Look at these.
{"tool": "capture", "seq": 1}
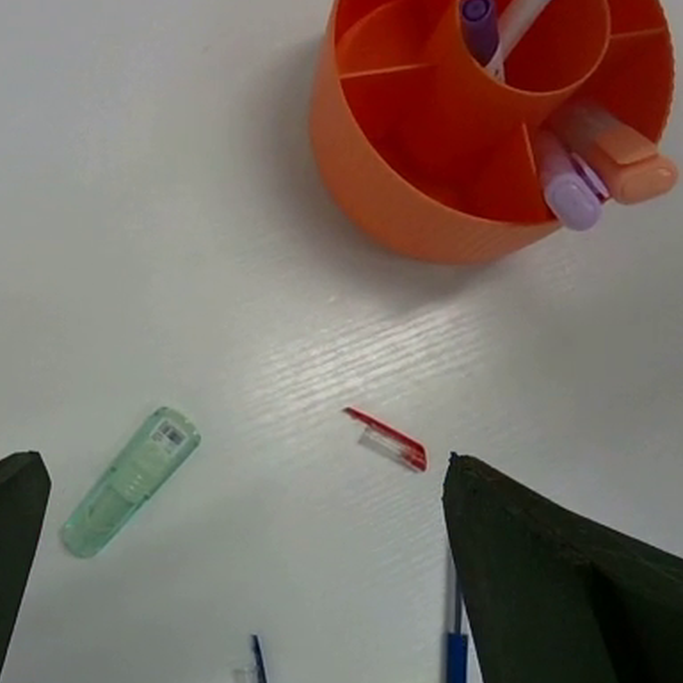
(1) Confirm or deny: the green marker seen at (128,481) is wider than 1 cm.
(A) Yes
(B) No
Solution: (A) Yes
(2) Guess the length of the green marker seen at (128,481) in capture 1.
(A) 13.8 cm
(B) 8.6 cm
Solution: (B) 8.6 cm
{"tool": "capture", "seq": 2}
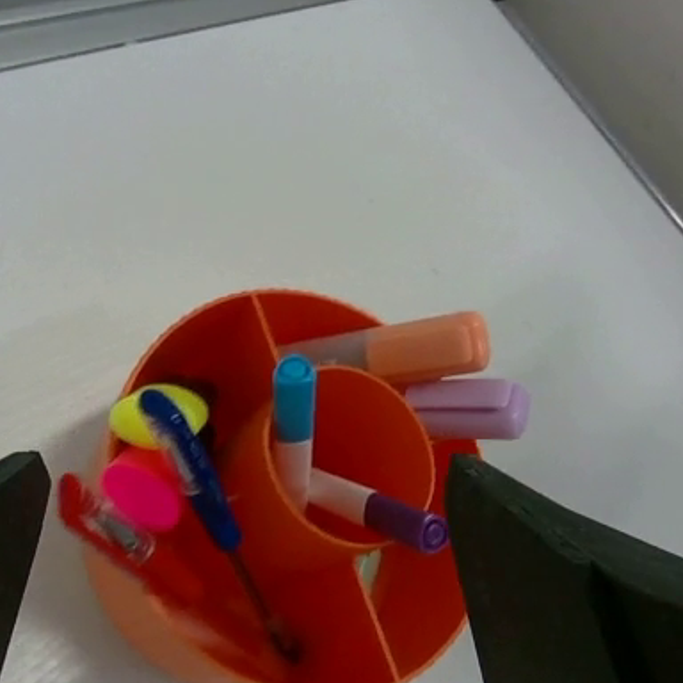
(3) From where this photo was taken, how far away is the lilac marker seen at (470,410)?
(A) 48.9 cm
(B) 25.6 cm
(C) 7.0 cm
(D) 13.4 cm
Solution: (B) 25.6 cm
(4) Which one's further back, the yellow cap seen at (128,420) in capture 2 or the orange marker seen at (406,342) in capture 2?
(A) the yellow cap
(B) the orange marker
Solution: (B) the orange marker
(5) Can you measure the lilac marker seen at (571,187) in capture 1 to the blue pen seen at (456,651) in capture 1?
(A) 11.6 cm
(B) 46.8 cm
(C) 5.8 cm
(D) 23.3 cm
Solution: (D) 23.3 cm
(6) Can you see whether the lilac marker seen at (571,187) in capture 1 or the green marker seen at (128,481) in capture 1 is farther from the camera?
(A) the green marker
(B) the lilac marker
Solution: (A) the green marker
